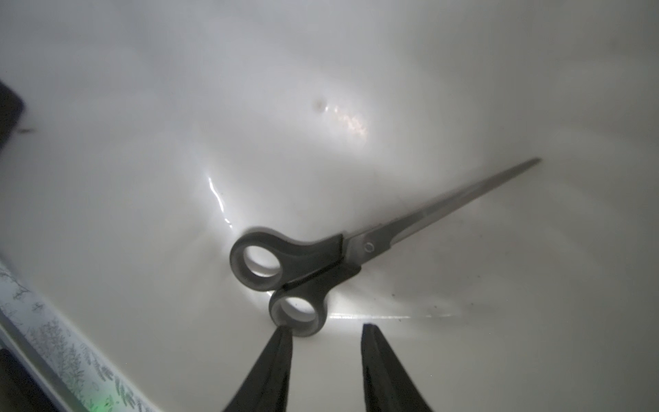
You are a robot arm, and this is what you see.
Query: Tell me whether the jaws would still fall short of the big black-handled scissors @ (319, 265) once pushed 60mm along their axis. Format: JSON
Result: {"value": false}
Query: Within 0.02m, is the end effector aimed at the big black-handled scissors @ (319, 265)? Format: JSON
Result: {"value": true}
